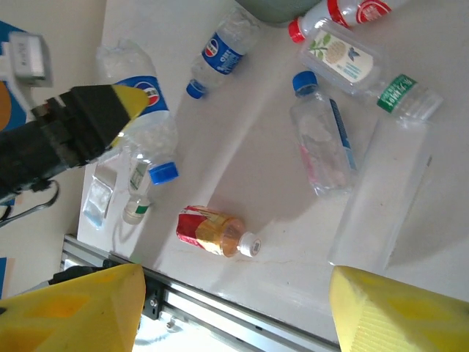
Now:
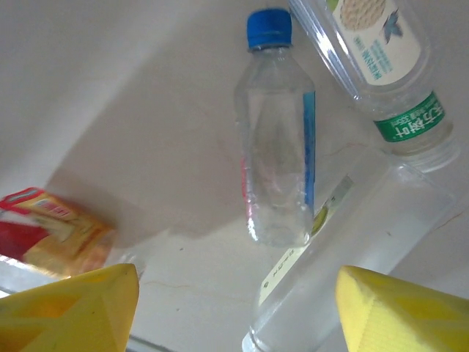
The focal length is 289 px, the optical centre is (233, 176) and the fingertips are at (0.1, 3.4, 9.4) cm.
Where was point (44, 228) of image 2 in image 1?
[204, 216]
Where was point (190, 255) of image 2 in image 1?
[290, 234]
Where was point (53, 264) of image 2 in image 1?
[208, 234]
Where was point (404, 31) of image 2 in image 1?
[359, 53]
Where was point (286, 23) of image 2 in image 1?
[311, 76]
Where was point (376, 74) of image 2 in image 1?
[354, 76]
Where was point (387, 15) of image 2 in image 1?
[348, 50]
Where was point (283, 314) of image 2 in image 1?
[347, 239]
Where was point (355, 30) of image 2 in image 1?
[335, 62]
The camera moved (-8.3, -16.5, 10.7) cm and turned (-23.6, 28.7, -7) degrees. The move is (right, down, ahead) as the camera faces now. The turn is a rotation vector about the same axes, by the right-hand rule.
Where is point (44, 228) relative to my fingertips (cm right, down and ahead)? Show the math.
In image 1: (204, 216)
Lens distortion: small
With the camera's turn undone = (204, 216) rotated by (23.6, -28.7, 7) degrees = (31, 72)
Disparity in y = 72 - 228 = -156 px
Pixels from centre = 72 - 176 = -104 px
Depth = (focal length * move down - pixels from centre * move ahead) / disparity = (289 * (-16.5) - (-104) * 10.7) / (-156) = (-4768.5 - (-1112.8)) / (-156) = -3655.7 / (-156) = 23.4 cm
Right of the camera ≈ -15.5 cm
Down from the camera ≈ 4.3 cm
Offset = (right, down, depth) - fingertips = (-15.5, 4.3, 23.4) - (0.1, 3.4, 9.4) = (-15.6, 0.9, 14.0) cm
Would the fingertips close on that exact spot? no
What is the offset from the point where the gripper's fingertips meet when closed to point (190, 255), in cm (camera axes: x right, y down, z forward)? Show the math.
In image 1: (290, 234)
Lens distortion: small
With the camera's turn undone = (290, 234) rotated by (23.6, -28.7, 7) degrees = (140, 108)
Disparity in y = 108 - 255 = -147 px
Pixels from centre = 108 - 176 = -68 px
Depth = (focal length * move down - pixels from centre * move ahead) / disparity = (289 * (-16.5) - (-68) * 10.7) / (-147) = (-4768.5 - (-727.6)) / (-147) = -4040.9 / (-147) = 27.5 cm
Right of the camera = (x - centre x) * depth / focal length = (190 - 233) * 27.5 / 289 = -4.1 cm
Down from the camera = (y - centre y) * depth / focal length = (255 - 176) * 27.5 / 289 = 7.5 cm
Offset = (right, down, depth) - fingertips = (-4.1, 7.5, 27.5) - (0.1, 3.4, 9.4) = (-4.2, 4.1, 18.1) cm
Would the fingertips close on that exact spot? no
